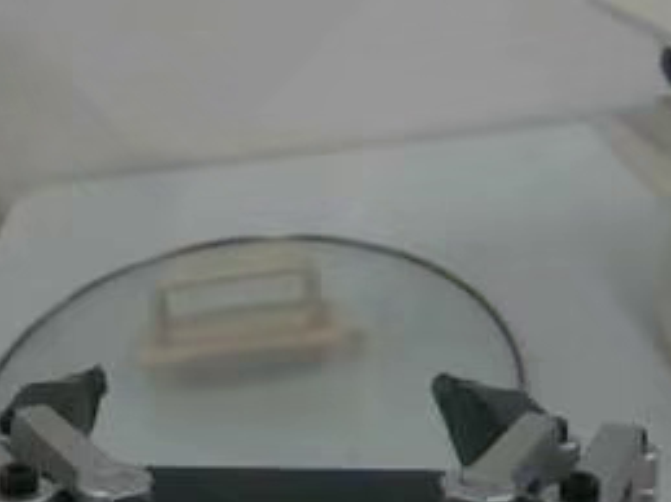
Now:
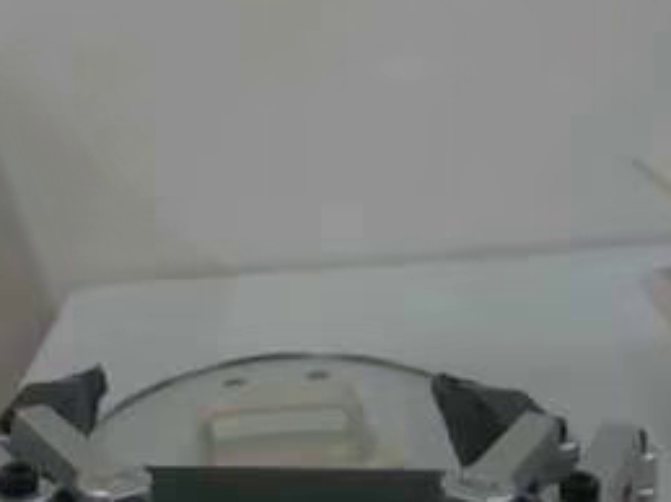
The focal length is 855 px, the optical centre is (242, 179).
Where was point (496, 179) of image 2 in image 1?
[445, 60]
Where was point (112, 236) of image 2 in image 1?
[58, 136]
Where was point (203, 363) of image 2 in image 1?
[156, 252]
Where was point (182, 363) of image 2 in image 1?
[135, 253]
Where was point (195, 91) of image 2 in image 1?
out of view
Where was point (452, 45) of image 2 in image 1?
out of view
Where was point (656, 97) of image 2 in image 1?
out of view
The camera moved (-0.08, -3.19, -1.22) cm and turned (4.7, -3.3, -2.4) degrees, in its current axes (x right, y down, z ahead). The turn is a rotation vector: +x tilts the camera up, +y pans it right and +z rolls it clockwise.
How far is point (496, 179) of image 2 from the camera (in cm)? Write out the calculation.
In image 1: (445, 60)
Lens distortion: small
With the camera's turn undone = (445, 60) rotated by (-4.7, 3.3, 2.4) degrees = (499, 139)
Parallax in y = 139 - 179 = -40 px
Pixels from centre = 139 - 179 = -40 px
Depth = (focal length * move down - pixels from centre * move ahead) / parallax = (855 * (-3.19) - (-40) * (-1.22)) / (-40) = (-2727.45 - 48.8) / (-40) = -2776.25 / (-40) = 69.4 cm
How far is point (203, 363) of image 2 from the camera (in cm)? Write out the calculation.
In image 1: (156, 252)
Lens distortion: small
With the camera's turn undone = (156, 252) rotated by (-4.7, 3.3, 2.4) degrees = (200, 320)
Parallax in y = 320 - 363 = -43 px
Pixels from centre = 320 - 179 = 141 px
Depth = (focal length * move down - pixels from centre * move ahead) / parallax = (855 * (-3.19) - 141 * (-1.22)) / (-43) = (-2727.45 - (-172.02)) / (-43) = -2555.43 / (-43) = 59.4 cm
